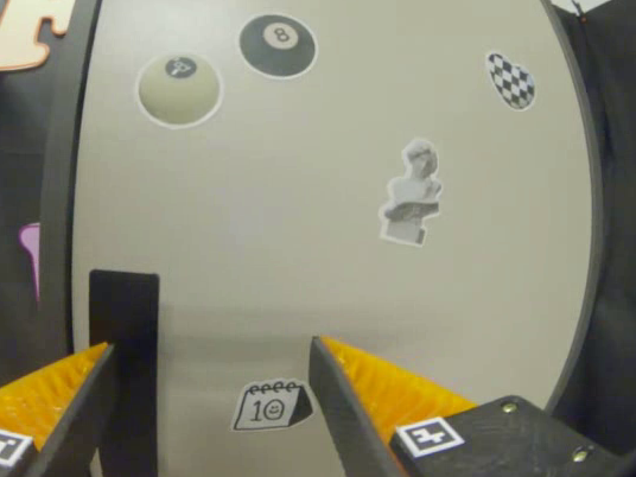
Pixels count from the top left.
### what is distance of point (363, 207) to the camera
around 19.1 cm

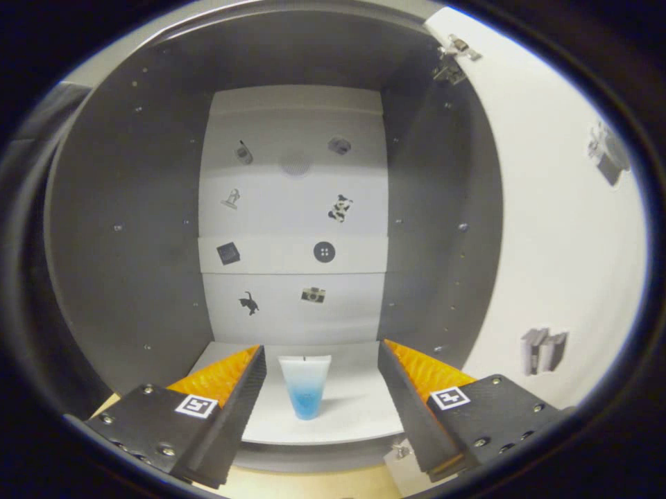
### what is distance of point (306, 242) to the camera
around 38.9 cm

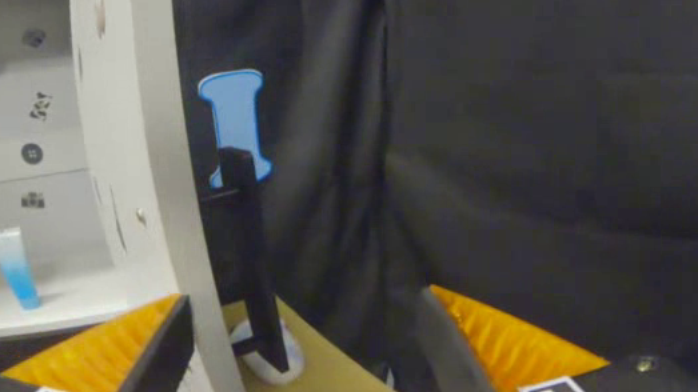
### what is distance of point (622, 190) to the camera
around 69.0 cm

